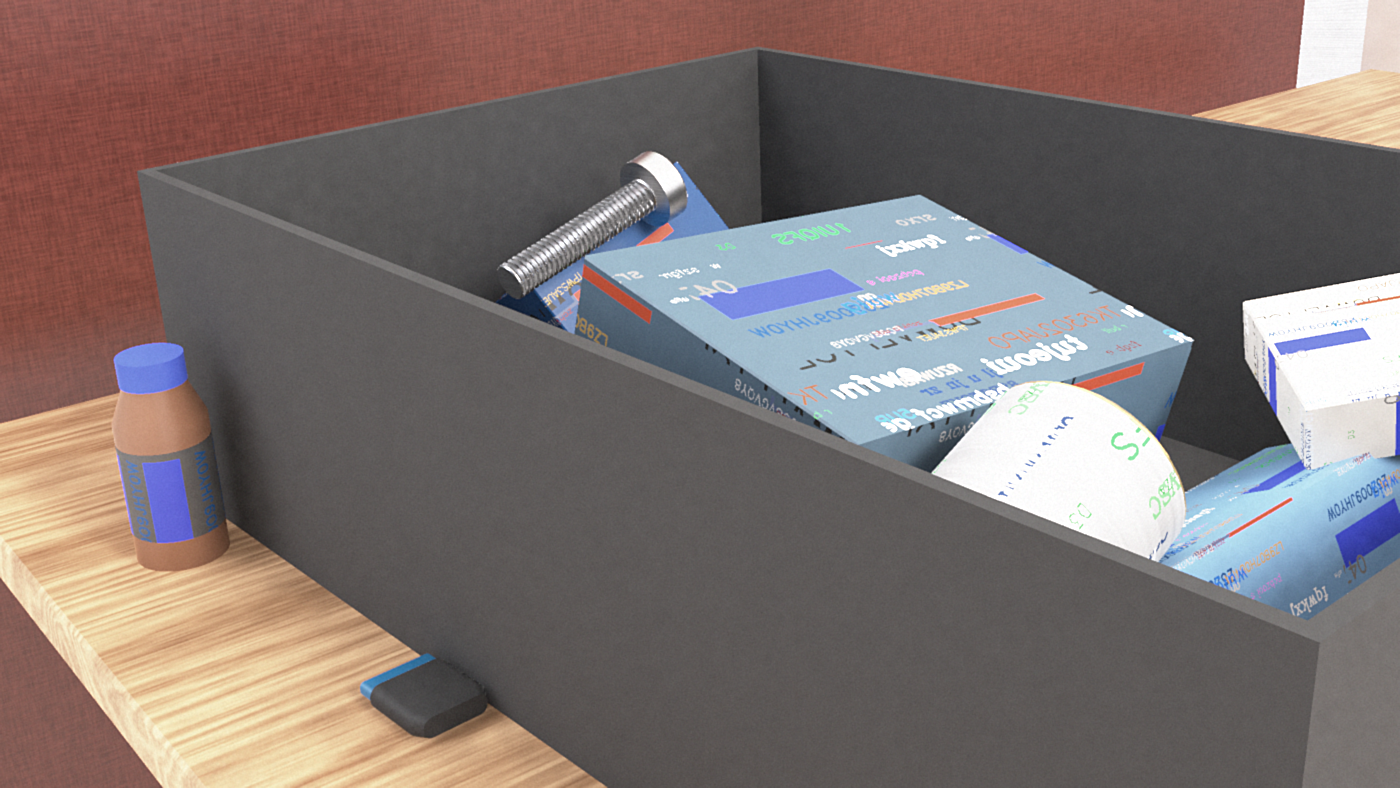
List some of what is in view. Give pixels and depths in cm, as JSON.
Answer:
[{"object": "plug", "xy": [426, 696], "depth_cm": 62.0}]

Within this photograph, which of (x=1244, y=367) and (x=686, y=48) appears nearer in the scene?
(x=1244, y=367)

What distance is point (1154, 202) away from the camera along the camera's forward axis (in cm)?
80.2

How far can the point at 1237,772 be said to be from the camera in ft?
1.181

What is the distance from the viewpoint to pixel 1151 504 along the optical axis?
0.502 meters

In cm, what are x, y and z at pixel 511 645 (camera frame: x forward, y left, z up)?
(60.6, 7.1, -9.5)

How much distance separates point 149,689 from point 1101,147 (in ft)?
1.703

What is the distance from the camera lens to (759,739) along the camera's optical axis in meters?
0.499

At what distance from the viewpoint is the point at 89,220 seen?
101.9 centimetres

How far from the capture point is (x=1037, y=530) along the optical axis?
386 mm

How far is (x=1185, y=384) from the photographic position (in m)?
0.818

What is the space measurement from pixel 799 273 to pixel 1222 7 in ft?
3.910

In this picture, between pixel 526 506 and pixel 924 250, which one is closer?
pixel 526 506

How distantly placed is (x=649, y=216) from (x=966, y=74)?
69.1cm

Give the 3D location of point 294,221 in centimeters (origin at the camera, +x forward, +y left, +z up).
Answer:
(81.2, 20.5, 8.7)

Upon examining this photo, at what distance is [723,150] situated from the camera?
0.993 metres

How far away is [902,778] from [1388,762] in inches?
5.10

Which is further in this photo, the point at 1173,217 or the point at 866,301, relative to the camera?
the point at 1173,217
